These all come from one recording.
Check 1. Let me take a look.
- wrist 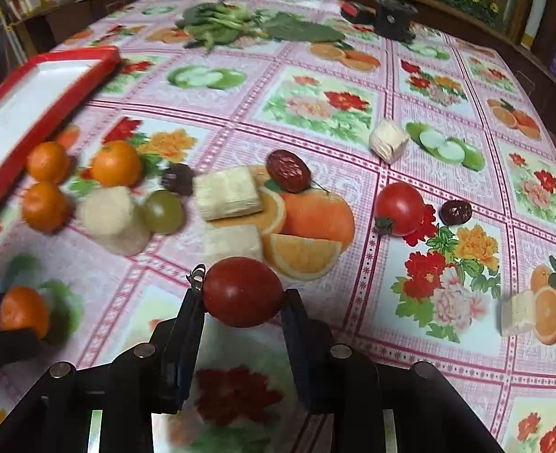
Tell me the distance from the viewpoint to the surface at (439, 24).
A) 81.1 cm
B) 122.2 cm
A)
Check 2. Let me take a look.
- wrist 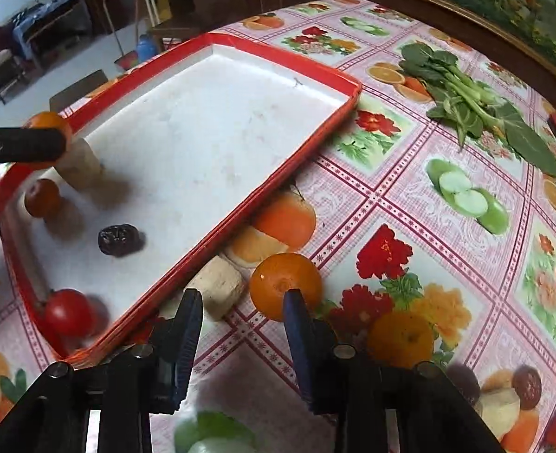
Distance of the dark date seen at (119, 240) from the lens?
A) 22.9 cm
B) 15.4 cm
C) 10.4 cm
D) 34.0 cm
B)
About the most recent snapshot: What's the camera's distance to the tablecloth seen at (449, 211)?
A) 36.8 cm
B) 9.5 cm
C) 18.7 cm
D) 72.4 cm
C)
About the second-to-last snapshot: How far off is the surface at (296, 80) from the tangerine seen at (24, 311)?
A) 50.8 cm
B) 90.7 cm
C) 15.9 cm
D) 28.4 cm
D)
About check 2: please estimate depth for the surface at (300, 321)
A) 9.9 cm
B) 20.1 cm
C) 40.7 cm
A)
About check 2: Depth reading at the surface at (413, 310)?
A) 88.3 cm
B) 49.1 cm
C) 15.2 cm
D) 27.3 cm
C)
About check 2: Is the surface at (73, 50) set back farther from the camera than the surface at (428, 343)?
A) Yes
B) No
A)
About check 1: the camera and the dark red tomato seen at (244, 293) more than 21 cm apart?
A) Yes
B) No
B)
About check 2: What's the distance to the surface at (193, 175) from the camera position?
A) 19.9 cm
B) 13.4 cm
A)
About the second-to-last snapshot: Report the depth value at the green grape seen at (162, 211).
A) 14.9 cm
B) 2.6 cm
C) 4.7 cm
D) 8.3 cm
A)
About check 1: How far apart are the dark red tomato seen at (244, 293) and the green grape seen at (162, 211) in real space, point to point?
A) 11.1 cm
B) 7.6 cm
B)
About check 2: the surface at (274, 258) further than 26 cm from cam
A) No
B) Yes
A)
